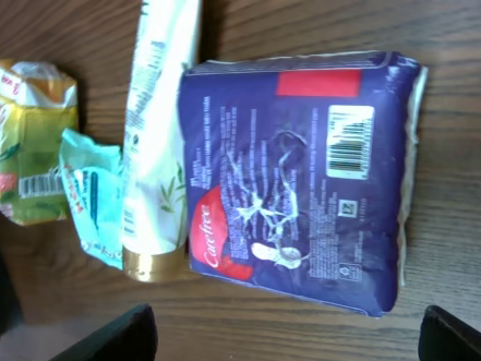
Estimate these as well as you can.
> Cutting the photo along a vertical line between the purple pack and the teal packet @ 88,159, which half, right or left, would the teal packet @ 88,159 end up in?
Left.
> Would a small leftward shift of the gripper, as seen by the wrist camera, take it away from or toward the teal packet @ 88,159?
Toward.
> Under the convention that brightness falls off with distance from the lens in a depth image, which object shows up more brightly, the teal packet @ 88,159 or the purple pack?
The purple pack.
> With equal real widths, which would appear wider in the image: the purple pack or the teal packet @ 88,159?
The purple pack.
